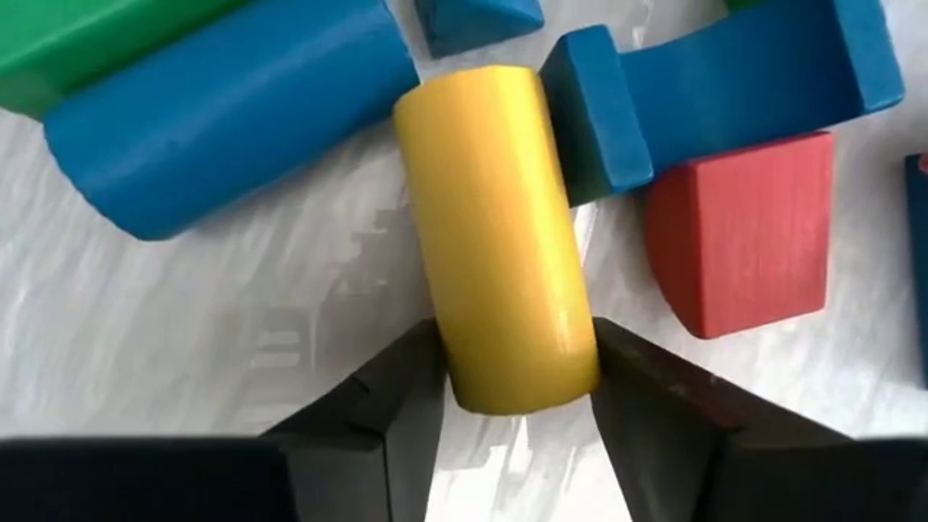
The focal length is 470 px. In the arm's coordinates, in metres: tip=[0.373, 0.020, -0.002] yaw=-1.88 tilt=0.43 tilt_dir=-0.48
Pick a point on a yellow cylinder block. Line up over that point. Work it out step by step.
Yellow cylinder block: at (493, 218)
Going straight down, the gripper lands at: (509, 340)
Offset right in the image ≈ -0.008 m
Offset up in the image ≈ 0.024 m
Image right, in the arm's axes = (cos(yaw), sin(yaw)) = (cos(-1.88), sin(-1.88)) = (-0.304, -0.953)
Image up, in the arm's axes = (-sin(yaw), cos(yaw)) = (0.953, -0.304)
Move = offset right × image right + offset up × image up = -0.008 × (-0.304, -0.953) + 0.024 × (0.953, -0.304) = (0.025, 0.000) m
Goal = tip + move = (0.373, 0.020) + (0.025, 0.000) = (0.398, 0.020) m
Length of the move = √(0.025² + 0.000²) = 0.025 m
Lined up already (within 0.02 m)? 0.025 ≥ 0.02, so no
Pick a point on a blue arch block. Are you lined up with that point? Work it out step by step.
Blue arch block: at (725, 80)
Going straight down, the gripper lands at: (509, 340)
Offset right in the image ≈ 0.046 m
Offset up in the image ≈ 0.058 m
Image right, in the arm's axes = (cos(yaw), sin(yaw)) = (cos(-1.88), sin(-1.88)) = (-0.304, -0.953)
Image up, in the arm's axes = (-sin(yaw), cos(yaw)) = (0.953, -0.304)
Move = offset right × image right + offset up × image up = 0.046 × (-0.304, -0.953) + 0.058 × (0.953, -0.304) = (0.041, -0.061) m
Goal = tip + move = (0.373, 0.020) + (0.041, -0.061) = (0.414, -0.041) m
Length of the move = √(0.041² + (-0.061)²) = 0.073 m
Lined up (within 0.02 m)? 0.073 ≥ 0.02, so no
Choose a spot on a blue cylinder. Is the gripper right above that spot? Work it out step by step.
Blue cylinder: at (218, 118)
Going straight down, the gripper lands at: (509, 340)
Offset right in the image ≈ -0.053 m
Offset up in the image ≈ 0.040 m
Image right, in the arm's axes = (cos(yaw), sin(yaw)) = (cos(-1.88), sin(-1.88)) = (-0.304, -0.953)
Image up, in the arm's axes = (-sin(yaw), cos(yaw)) = (0.953, -0.304)
Move = offset right × image right + offset up × image up = -0.053 × (-0.304, -0.953) + 0.040 × (0.953, -0.304) = (0.054, 0.038) m
Goal = tip + move = (0.373, 0.020) + (0.054, 0.038) = (0.427, 0.058) m
Length of the move = √(0.054² + 0.038²) = 0.066 m
Lined up (within 0.02 m)? 0.066 ≥ 0.02, so no
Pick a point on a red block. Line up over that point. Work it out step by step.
Red block: at (740, 231)
Going straight down, the gripper lands at: (509, 340)
Offset right in the image ≈ 0.043 m
Offset up in the image ≈ 0.023 m
Image right, in the arm's axes = (cos(yaw), sin(yaw)) = (cos(-1.88), sin(-1.88)) = (-0.304, -0.953)
Image up, in the arm's axes = (-sin(yaw), cos(yaw)) = (0.953, -0.304)
Move = offset right × image right + offset up × image up = 0.043 × (-0.304, -0.953) + 0.023 × (0.953, -0.304) = (0.009, -0.048) m
Goal = tip + move = (0.373, 0.020) + (0.009, -0.048) = (0.382, -0.028) m
Length of the move = √(0.009² + (-0.048)²) = 0.049 m
Lined up already (within 0.02 m)? 0.049 ≥ 0.02, so no
